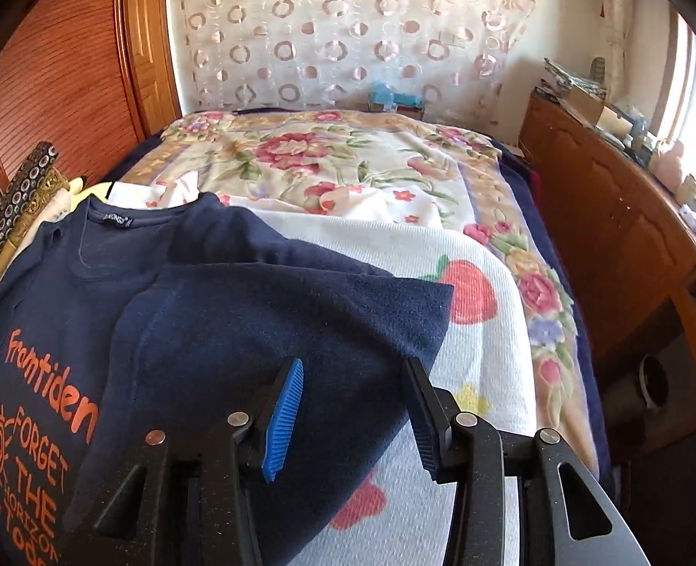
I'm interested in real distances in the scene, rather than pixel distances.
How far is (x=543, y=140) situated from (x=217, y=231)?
69.34 inches

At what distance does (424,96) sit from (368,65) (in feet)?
1.260

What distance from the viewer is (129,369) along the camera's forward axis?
10.8 centimetres

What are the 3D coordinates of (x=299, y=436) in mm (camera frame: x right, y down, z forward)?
(-19, 60, 100)

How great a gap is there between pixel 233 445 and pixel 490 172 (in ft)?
3.153

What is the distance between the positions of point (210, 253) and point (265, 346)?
74 millimetres

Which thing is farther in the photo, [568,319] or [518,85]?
[518,85]

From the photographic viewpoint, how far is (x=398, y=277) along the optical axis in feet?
0.484

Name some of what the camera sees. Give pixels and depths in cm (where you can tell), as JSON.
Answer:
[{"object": "floral bedspread", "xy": [354, 163], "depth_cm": 77.7}, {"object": "wooden cabinet", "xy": [610, 237]}]

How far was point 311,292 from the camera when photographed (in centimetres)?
13.7

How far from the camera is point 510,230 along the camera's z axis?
0.614 metres

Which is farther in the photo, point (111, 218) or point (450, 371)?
point (111, 218)

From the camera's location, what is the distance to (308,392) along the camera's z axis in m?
0.111

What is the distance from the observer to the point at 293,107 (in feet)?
5.283

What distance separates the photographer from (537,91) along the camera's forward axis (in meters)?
1.177

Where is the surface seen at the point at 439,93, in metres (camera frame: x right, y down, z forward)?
(0.542, -1.142, 1.389)

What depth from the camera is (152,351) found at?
0.381 feet
